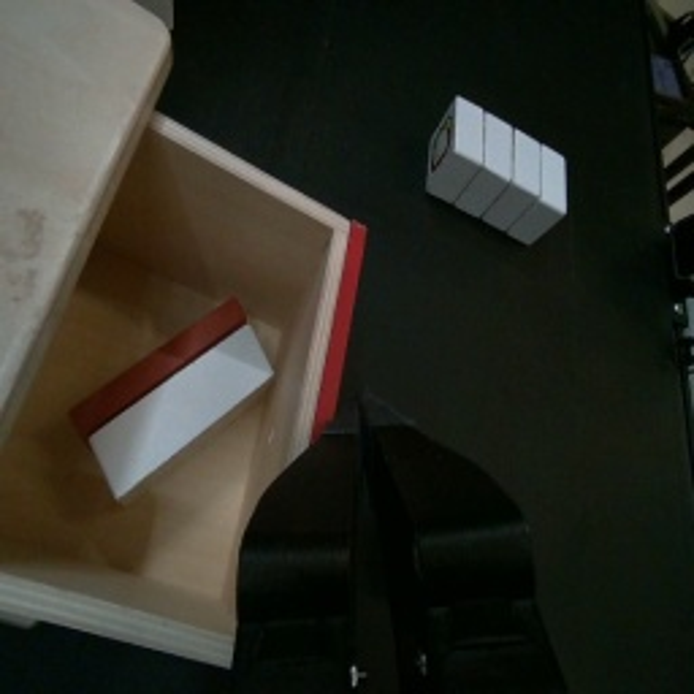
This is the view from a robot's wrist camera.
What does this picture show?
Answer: A black gripper is above a dark surface beside a light wooden drawer holding a red and white block, with a white segmented block lying outside it.
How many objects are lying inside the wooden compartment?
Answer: There is one object inside it.
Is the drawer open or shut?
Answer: It is open.
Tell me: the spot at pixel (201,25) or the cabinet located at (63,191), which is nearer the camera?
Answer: the cabinet located at (63,191)
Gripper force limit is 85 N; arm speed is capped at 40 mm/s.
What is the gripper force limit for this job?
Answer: The gripper force limit is 85 N.
